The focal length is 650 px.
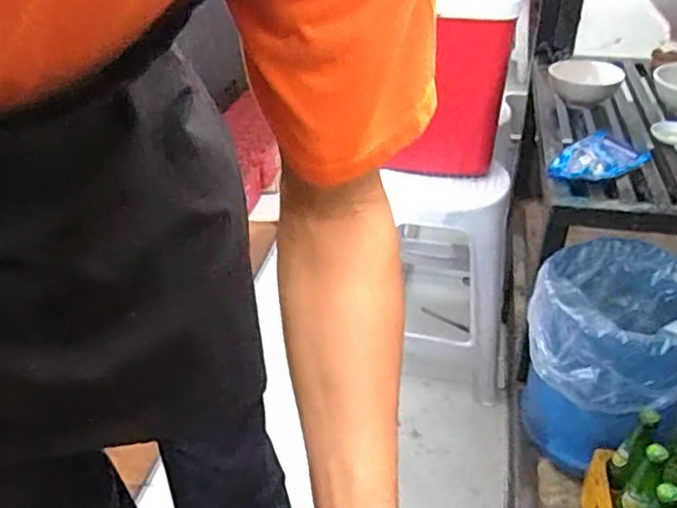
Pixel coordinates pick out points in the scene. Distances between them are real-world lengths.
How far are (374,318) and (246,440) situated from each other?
1.021ft

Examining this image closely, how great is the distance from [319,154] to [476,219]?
940 millimetres

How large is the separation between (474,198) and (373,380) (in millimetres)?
920

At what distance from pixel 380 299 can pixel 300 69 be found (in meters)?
0.149

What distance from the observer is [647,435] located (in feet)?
2.961

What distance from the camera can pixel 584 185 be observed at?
108.2cm

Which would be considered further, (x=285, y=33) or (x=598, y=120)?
(x=598, y=120)

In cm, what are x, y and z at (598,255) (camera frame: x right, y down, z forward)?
(43.6, 0.2, 108.7)

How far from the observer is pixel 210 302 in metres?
0.602

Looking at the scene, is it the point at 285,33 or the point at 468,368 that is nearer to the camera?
the point at 285,33

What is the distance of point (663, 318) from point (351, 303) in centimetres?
82.8

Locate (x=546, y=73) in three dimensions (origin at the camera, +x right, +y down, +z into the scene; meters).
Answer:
(0.461, -0.400, 1.431)

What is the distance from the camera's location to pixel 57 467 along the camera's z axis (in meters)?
0.722

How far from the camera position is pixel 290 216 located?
0.410 m

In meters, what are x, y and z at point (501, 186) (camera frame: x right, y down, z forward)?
(0.318, -0.130, 1.258)

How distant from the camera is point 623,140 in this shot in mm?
1258

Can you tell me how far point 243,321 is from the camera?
637mm

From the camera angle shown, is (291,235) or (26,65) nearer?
(26,65)

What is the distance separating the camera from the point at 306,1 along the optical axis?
0.287m

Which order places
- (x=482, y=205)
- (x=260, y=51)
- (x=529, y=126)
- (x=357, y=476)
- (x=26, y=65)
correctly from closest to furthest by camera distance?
(x=26, y=65), (x=260, y=51), (x=357, y=476), (x=482, y=205), (x=529, y=126)

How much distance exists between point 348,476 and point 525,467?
0.806 metres

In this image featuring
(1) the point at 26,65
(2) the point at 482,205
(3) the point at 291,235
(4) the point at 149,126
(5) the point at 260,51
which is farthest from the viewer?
(2) the point at 482,205

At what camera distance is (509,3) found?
1.217 metres
